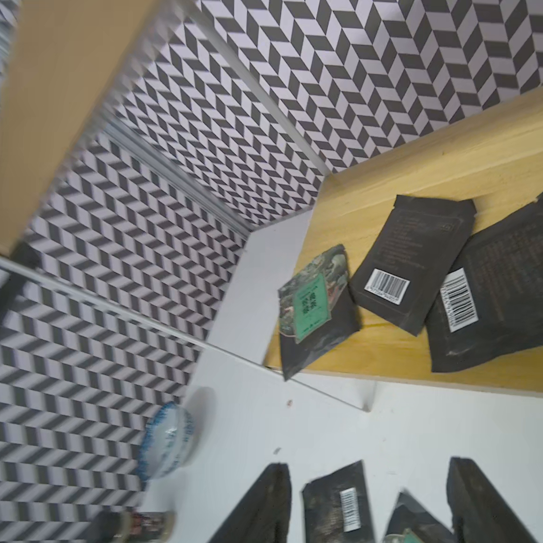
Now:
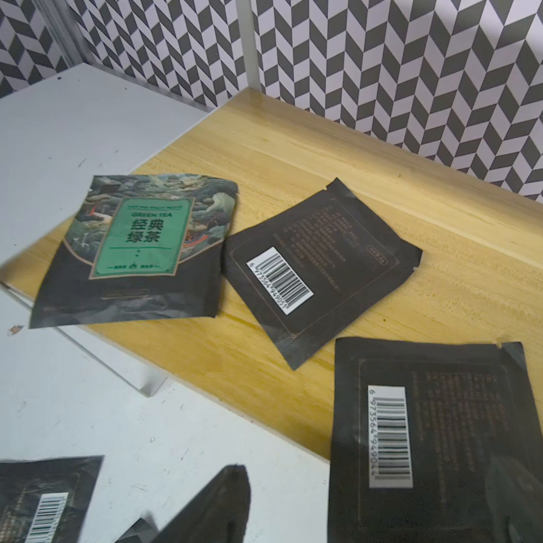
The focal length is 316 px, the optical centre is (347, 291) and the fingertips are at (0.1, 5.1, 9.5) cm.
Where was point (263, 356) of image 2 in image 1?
[396, 339]
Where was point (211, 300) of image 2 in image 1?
[354, 322]
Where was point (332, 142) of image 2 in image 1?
[387, 169]
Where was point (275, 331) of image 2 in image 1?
[396, 319]
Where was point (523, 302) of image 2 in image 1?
out of view
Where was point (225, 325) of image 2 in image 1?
[367, 332]
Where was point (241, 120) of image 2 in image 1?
[331, 201]
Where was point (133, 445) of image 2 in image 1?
[375, 447]
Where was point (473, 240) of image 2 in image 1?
[526, 155]
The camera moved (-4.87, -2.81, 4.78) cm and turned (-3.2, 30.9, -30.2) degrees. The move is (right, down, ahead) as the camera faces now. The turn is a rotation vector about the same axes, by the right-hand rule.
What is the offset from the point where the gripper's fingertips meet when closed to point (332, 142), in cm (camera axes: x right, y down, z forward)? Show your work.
In image 1: (387, 169)
Lens distortion: small, but non-square pixels can throw off triangulation
Depth ≈ 23.8 cm
Right of the camera ≈ -1.1 cm
Down from the camera ≈ -10.5 cm
Offset = (right, down, depth) − fingertips = (-1.1, -10.5, 23.8) − (0.1, 5.1, 9.5) = (-1.2, -15.6, 14.3) cm
Between the fingers? no
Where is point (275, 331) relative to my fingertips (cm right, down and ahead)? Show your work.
In image 1: (396, 319)
Lens distortion: small
With the camera's turn undone = (396, 319) rotated by (3.2, -30.9, 30.2) degrees = (209, 278)
Parallax in x = 209 − 275 = -66 px
Pixels from centre = 209 − 347 = -138 px
Depth = (focal length × move right − pixels from centre × move ahead) / parallax = (316 × (-4.87) − (-138) × 4.78) / (-66) = (-1538.92 − (-659.64)) / (-66) = -879.28 / (-66) = 13.3 cm
Right of the camera = (x − centre x) × depth / focal length = (275 − 347) × 13.3 / 316 = -3.0 cm
Down from the camera = (y − centre y) × depth / focal length = (331 − 291) × 13.3 / 316 = 1.7 cm
Offset = (right, down, depth) − fingertips = (-3.0, 1.7, 13.3) − (0.1, 5.1, 9.5) = (-3.1, -3.4, 3.8) cm
Between the fingers? no
